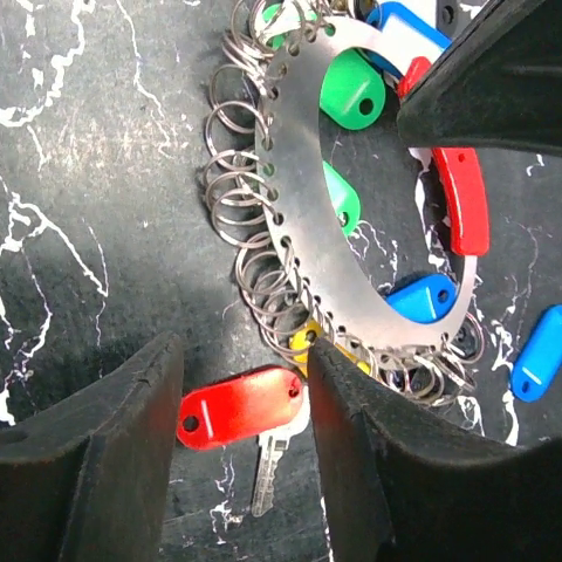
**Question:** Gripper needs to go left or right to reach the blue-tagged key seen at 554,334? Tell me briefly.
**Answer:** Pretty sure it's right.

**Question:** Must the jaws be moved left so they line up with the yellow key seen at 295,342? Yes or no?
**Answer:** No

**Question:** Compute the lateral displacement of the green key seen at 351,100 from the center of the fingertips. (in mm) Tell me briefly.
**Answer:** 39 mm to the right, more or less.

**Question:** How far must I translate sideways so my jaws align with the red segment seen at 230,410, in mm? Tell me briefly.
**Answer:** 5 mm to the left to line up with the red segment seen at 230,410.

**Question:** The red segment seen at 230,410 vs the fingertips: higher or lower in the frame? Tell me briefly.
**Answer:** In the frame, the red segment seen at 230,410 appears lower than the fingertips.

